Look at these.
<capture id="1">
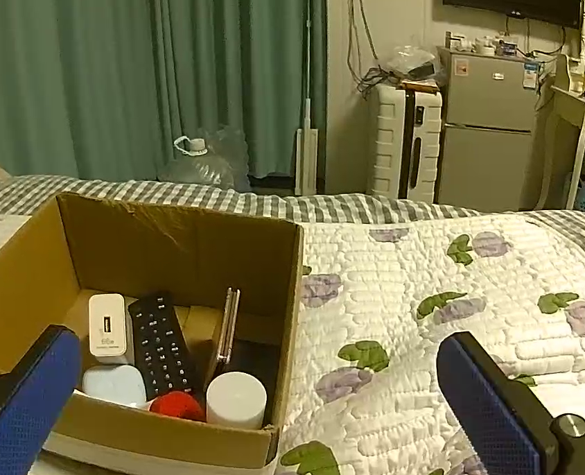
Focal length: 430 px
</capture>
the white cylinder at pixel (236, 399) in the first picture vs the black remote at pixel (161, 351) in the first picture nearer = white cylinder
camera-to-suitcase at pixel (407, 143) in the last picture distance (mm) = 1671
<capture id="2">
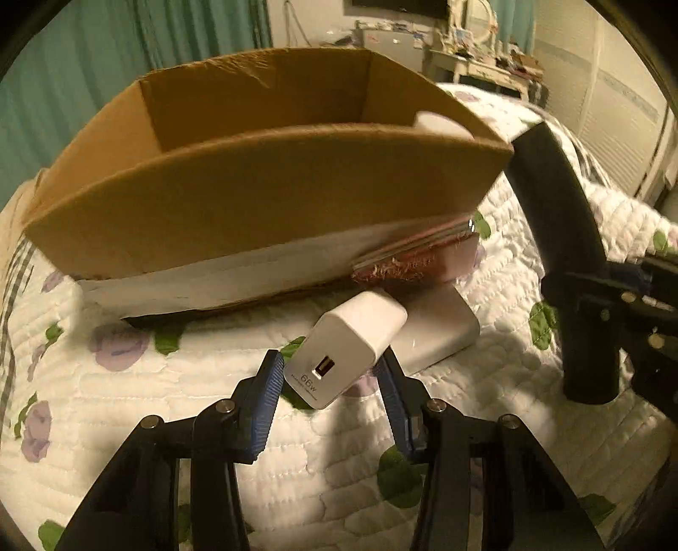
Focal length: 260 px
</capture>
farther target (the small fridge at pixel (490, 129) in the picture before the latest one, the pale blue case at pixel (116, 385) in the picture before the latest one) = small fridge
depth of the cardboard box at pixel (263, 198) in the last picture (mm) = 78
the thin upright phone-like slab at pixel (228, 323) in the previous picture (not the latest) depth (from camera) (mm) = 298
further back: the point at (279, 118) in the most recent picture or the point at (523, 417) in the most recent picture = point at (279, 118) in the most recent picture
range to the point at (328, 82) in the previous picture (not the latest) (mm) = 2037
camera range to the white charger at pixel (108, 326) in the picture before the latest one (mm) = 293
